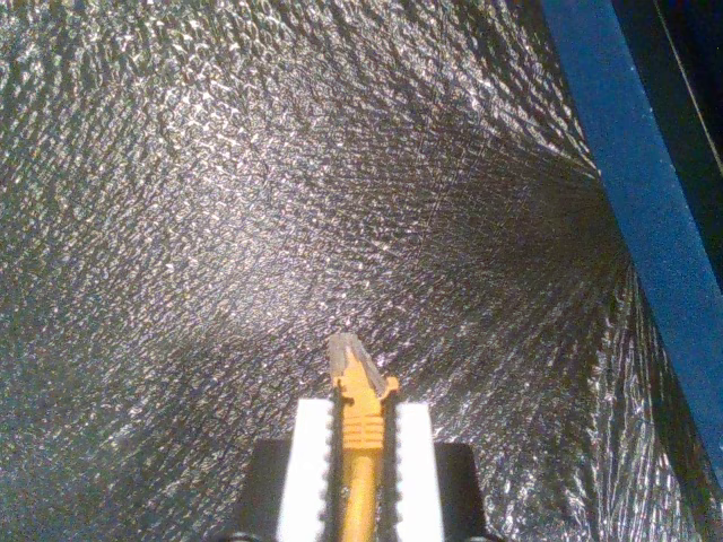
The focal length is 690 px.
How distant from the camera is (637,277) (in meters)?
0.42

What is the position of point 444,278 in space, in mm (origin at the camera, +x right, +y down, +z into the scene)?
(44, 6, 401)

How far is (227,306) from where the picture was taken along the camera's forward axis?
38.3cm

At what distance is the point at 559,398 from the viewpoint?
15.44 inches

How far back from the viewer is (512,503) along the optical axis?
373mm

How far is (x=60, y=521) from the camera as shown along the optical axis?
34.8 cm

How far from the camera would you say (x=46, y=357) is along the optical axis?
1.198 ft

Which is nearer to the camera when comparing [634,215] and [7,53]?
[7,53]

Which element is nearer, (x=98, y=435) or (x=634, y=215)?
(x=98, y=435)

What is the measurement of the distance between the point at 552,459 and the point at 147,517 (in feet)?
0.71

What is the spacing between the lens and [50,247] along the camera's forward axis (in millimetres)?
377

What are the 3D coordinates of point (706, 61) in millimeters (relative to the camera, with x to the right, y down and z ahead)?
(211, -130, 435)

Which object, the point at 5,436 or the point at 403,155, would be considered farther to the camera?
the point at 403,155

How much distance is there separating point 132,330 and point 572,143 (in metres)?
0.28

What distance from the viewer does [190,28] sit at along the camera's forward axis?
411mm

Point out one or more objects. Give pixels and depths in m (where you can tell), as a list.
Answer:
- black bubble-wrap sheet (227, 226): 0.392 m
- yellow-orange cable (359, 463)

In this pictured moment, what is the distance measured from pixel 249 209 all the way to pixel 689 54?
29.6 cm

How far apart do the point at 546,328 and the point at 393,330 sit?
0.296 ft
